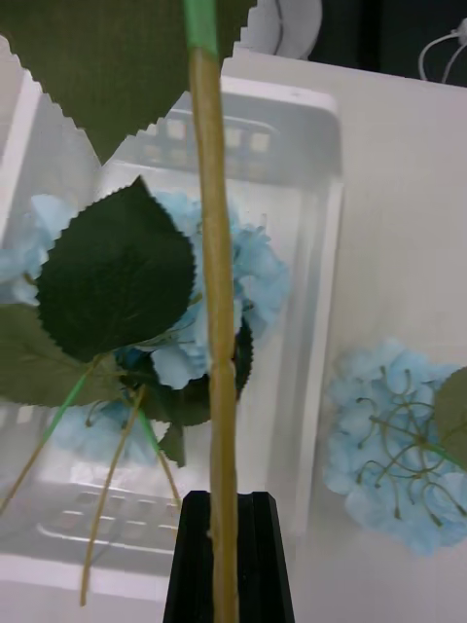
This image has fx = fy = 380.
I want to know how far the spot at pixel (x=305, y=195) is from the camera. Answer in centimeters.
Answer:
39.4
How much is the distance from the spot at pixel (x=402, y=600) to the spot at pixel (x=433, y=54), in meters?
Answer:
1.607
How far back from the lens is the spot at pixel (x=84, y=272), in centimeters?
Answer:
19.8
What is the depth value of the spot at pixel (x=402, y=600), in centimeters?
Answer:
34.9
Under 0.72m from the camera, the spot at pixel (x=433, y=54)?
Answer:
no
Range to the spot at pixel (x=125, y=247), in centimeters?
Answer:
20.4
